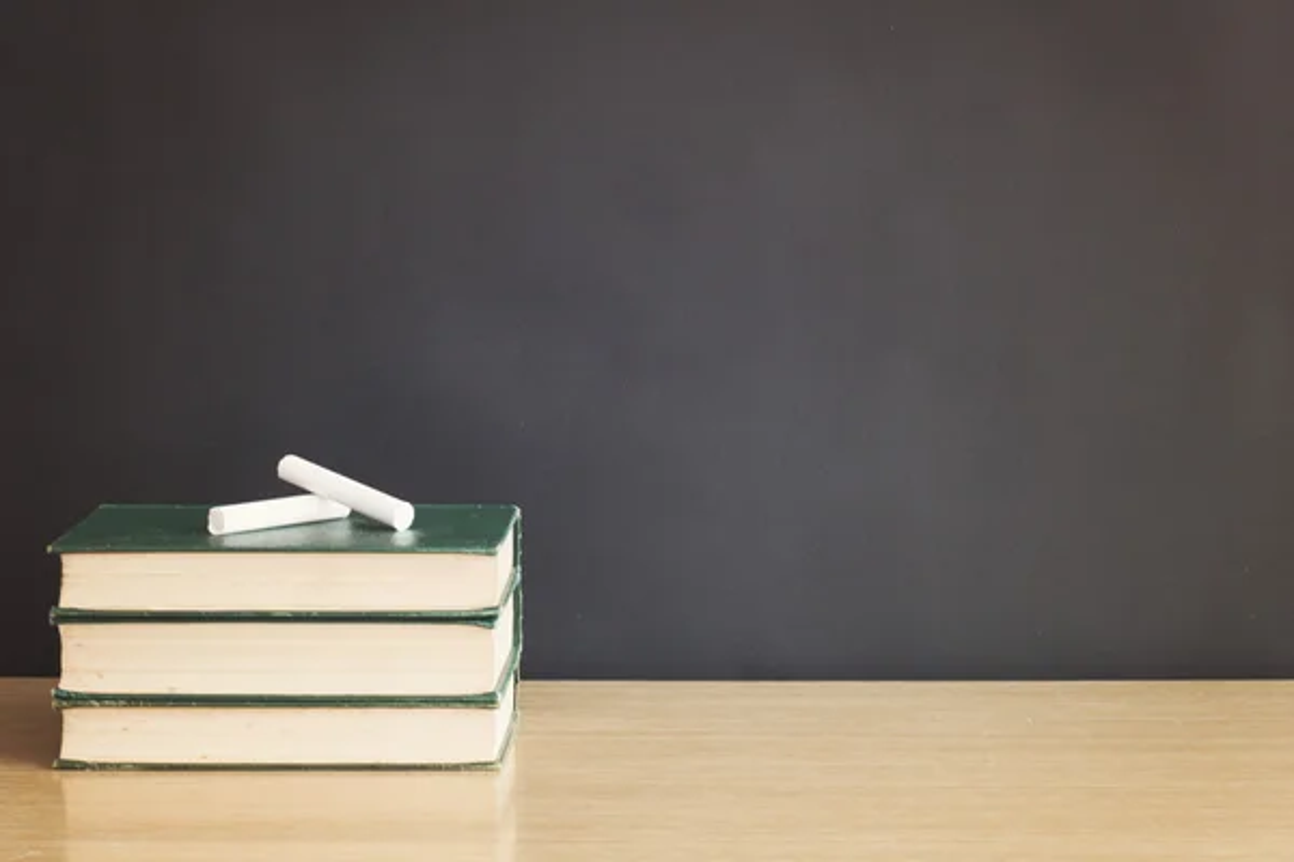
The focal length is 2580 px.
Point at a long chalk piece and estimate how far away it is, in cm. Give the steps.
Location: (272, 513)
Opposite edges: (208, 522), (346, 507)
Span in pixels = √((346 - 208)² + (522 - 507)²) = 139 px
Real span ≈ 6.5 cm
Depth = focal length · real span / span in pixels = 2580 · 6.5 / 139 = 120.6 cm
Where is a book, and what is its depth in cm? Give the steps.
Location: (290, 561)
Opposite edges: (61, 565), (518, 561)
Span in pixels = √((518 - 61)² + (565 - 561)²) = 457 px
Real span ≈ 20.8 cm
Depth = focal length · real span / span in pixels = 2580 · 20.8 / 457 = 117.4 cm
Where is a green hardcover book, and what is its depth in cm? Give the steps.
Location: (287, 643)
Opposite edges: (63, 643), (520, 638)
Span in pixels = √((520 - 63)² + (643 - 638)²) = 457 px
Real span ≈ 20.8 cm
Depth = focal length · real span / span in pixels = 2580 · 20.8 / 457 = 117.4 cm
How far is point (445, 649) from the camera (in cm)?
117.4
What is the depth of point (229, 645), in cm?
117.3
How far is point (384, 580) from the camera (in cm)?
117.4
